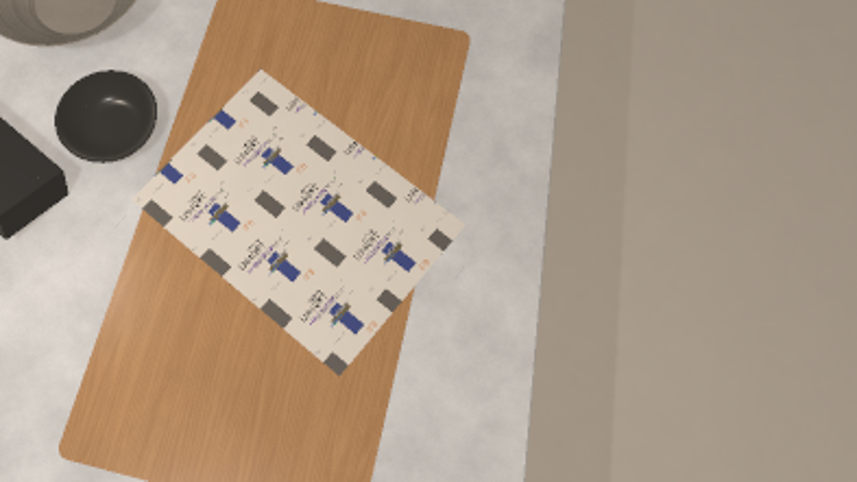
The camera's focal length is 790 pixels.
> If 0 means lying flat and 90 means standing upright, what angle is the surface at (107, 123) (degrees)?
Approx. 0°.
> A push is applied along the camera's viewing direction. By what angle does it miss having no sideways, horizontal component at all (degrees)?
Approx. 18°.
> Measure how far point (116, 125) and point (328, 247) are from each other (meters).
Approx. 0.278 m.
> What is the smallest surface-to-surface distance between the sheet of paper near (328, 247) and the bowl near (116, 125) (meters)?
Approx. 0.031 m.
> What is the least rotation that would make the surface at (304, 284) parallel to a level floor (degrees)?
Approx. 0°.
